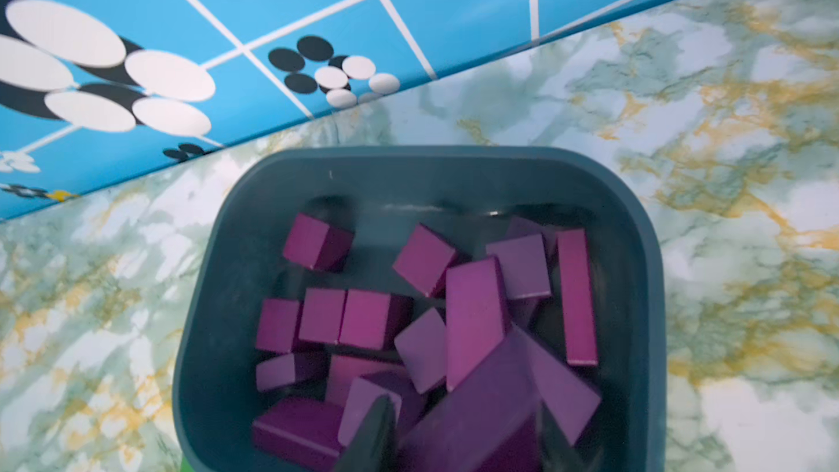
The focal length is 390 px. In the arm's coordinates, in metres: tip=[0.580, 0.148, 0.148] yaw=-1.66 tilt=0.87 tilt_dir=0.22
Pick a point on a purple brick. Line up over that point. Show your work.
Purple brick: at (427, 254)
Going straight down, the gripper lands at: (449, 416)
Error right in the picture ~ -0.048 m
Error up in the picture ~ 0.061 m
Picture right, in the arm's axes = (cos(yaw), sin(yaw)) = (cos(-1.66), sin(-1.66)) = (-0.089, -0.996)
Picture up, in the arm's axes = (-sin(yaw), cos(yaw)) = (0.996, -0.089)
Move = error right * picture right + error up * picture up = -0.048 * (-0.089, -0.996) + 0.061 * (0.996, -0.089) = (0.065, 0.042) m
Goal = tip + move = (0.580, 0.148) + (0.065, 0.042) = (0.645, 0.190) m
Distance to move = sqrt(0.065**2 + 0.042**2) = 0.077 m
Lined up already (within 0.02 m)? 0.077 >= 0.02, so no
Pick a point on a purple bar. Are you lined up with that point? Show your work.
Purple bar: at (570, 240)
Going straight down, the gripper lands at: (449, 416)
Error right in the picture ~ 0.029 m
Error up in the picture ~ 0.063 m
Picture right, in the arm's axes = (cos(yaw), sin(yaw)) = (cos(-1.66), sin(-1.66)) = (-0.089, -0.996)
Picture up, in the arm's axes = (-sin(yaw), cos(yaw)) = (0.996, -0.089)
Move = error right * picture right + error up * picture up = 0.029 * (-0.089, -0.996) + 0.063 * (0.996, -0.089) = (0.060, -0.034) m
Goal = tip + move = (0.580, 0.148) + (0.060, -0.034) = (0.640, 0.114) m
Distance to move = sqrt(0.060**2 + (-0.034)**2) = 0.069 m
Lined up (within 0.02 m)? 0.069 >= 0.02, so no
